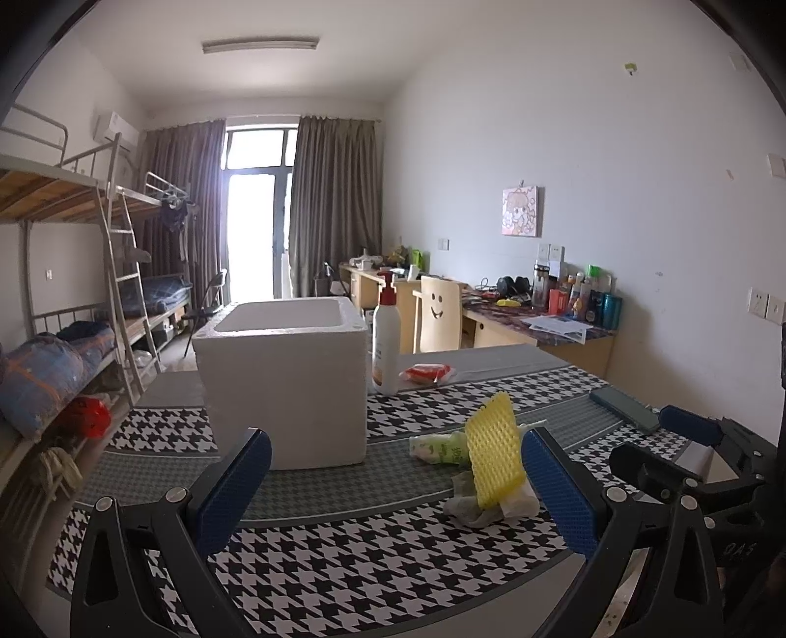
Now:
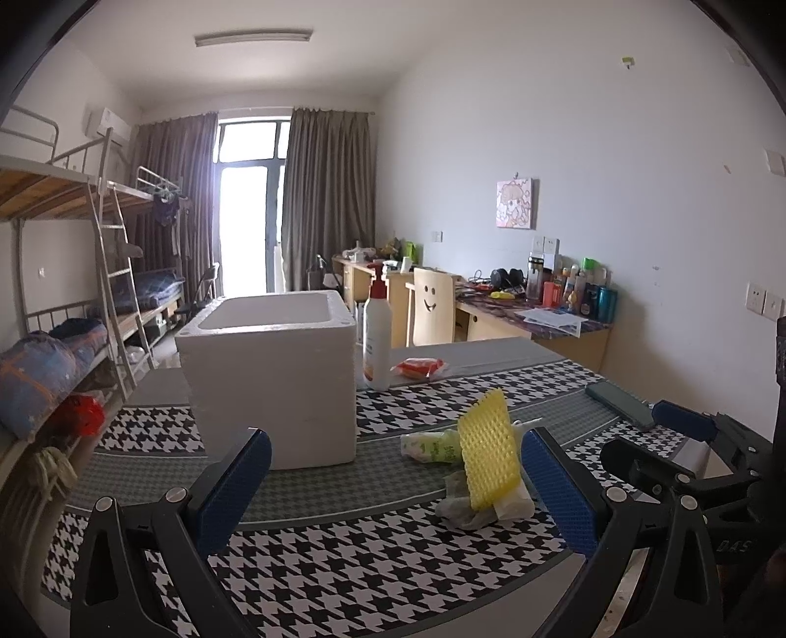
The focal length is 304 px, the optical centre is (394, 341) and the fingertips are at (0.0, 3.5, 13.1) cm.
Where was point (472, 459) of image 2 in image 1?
[479, 459]
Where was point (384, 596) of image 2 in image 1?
[393, 590]
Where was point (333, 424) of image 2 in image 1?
[342, 426]
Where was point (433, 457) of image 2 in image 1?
[440, 458]
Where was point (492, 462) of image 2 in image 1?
[498, 461]
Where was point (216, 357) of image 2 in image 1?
[232, 358]
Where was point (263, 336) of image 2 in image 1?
[277, 340]
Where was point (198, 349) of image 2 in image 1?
[214, 351]
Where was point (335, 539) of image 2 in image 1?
[345, 536]
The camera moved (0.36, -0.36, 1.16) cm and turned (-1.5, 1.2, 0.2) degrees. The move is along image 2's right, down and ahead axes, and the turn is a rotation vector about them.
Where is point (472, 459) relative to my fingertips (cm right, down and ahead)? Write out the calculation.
Match in image 1: (479, 459)
Lens distortion: too large to triangulate
Depth ~ 25.6 cm
Right of the camera ~ 7.1 cm
Down from the camera ~ 10.8 cm
From the fingertips = (right, down, depth) - fingertips = (7.1, 10.8, 25.6) - (0.0, 3.5, 13.1) = (7.1, 7.3, 12.5) cm
Would the fingertips close on that exact spot? no
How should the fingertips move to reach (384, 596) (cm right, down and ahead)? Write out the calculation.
Match in image 1: (393, 590)
Lens distortion: too large to triangulate
Depth ~ 16.0 cm
Right of the camera ~ -0.8 cm
Down from the camera ~ 18.2 cm
From the fingertips = (right, down, depth) - fingertips = (-0.8, 18.2, 16.0) - (0.0, 3.5, 13.1) = (-0.8, 14.7, 2.9) cm
Would the fingertips close on that exact spot? no
